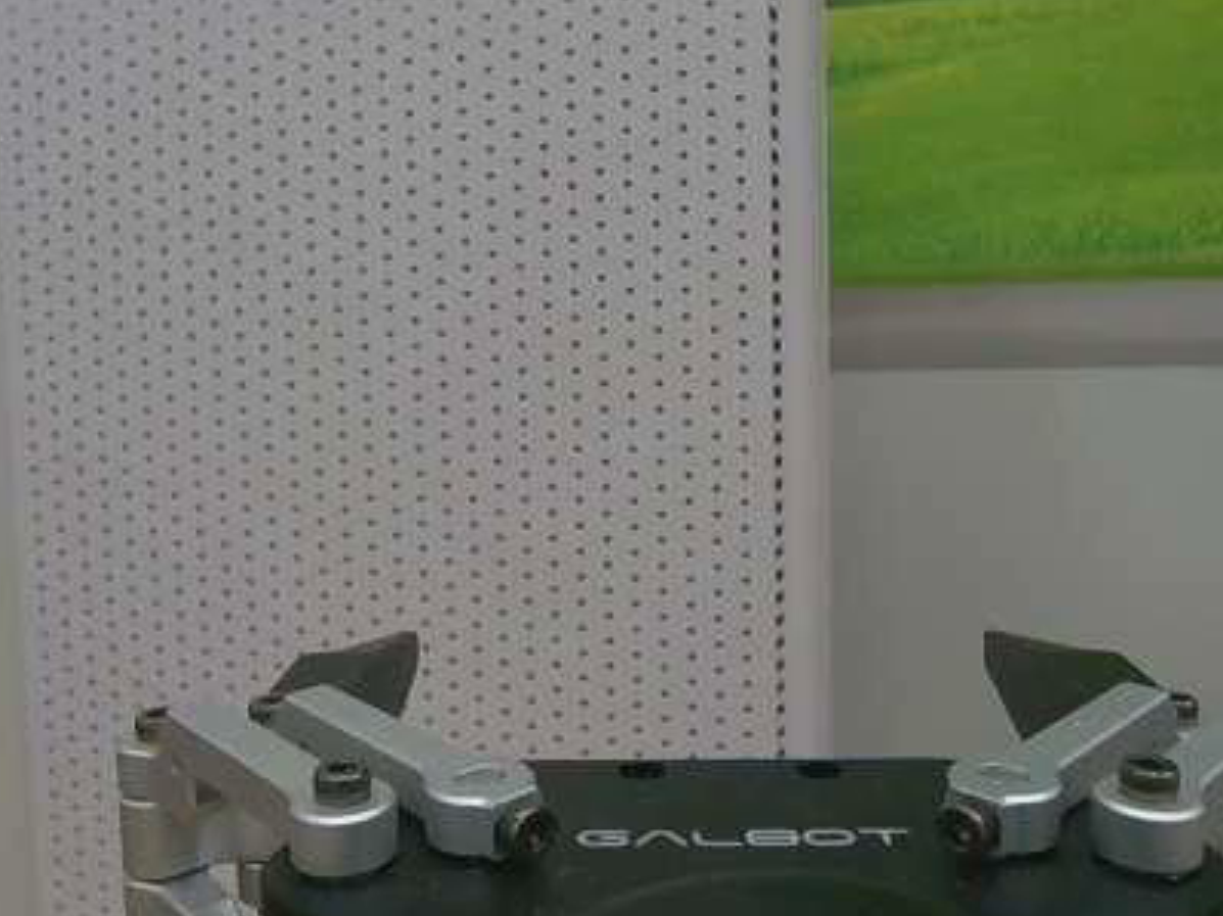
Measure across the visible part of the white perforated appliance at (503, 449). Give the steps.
Physical size: about 53.5 cm
Edges: (19, 481), (823, 429)
Apparent size = sqrt((823 - 19)^2 + (481 - 429)^2) = 806 px
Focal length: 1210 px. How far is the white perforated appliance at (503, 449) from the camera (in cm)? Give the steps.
Distance = focal length * physical size / apparent size = 1210 * 53.5 / 806 = 80.3 cm
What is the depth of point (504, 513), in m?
0.75
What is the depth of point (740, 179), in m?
0.71
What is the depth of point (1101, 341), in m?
1.19
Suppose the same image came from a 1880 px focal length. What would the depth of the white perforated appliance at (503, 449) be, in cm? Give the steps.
Distance = focal length * physical size / apparent size = 1880 * 53.5 / 806 = 124.8 cm
